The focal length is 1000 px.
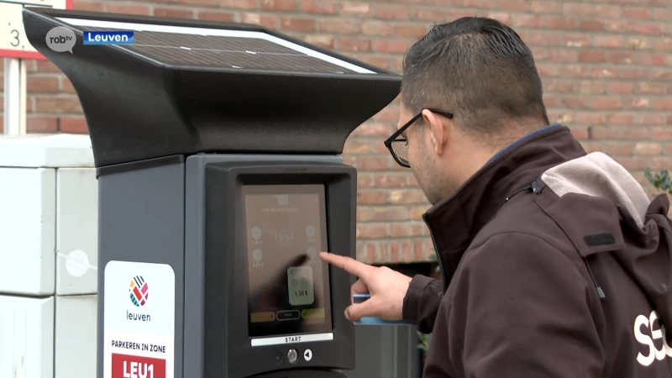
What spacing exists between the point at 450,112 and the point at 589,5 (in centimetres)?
393

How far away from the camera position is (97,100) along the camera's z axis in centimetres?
208

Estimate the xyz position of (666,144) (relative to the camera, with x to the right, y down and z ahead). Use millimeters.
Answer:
(1950, -265, 5887)

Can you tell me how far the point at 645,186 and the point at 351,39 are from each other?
6.85 feet

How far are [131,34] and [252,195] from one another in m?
0.41

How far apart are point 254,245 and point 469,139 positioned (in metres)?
0.48

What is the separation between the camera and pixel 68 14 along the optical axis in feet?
6.87

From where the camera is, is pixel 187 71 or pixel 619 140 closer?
pixel 187 71

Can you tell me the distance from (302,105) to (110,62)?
393 millimetres

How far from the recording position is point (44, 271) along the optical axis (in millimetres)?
2314

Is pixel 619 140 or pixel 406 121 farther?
pixel 619 140

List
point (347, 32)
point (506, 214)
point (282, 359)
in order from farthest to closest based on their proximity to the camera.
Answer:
point (347, 32) > point (282, 359) > point (506, 214)

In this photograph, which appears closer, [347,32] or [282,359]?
[282,359]

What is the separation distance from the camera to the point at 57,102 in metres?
4.24

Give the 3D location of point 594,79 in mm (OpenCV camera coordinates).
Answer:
(1447, -614, 5590)

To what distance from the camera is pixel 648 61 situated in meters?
5.77

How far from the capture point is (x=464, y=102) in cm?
190

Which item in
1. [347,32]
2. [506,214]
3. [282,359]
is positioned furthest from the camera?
[347,32]

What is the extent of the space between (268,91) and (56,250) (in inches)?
27.8

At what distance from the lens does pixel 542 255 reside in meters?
1.59

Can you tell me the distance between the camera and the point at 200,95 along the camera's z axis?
189 cm

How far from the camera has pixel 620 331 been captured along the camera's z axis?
166cm

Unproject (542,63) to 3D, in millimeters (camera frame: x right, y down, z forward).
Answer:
(1120, -682, 5418)
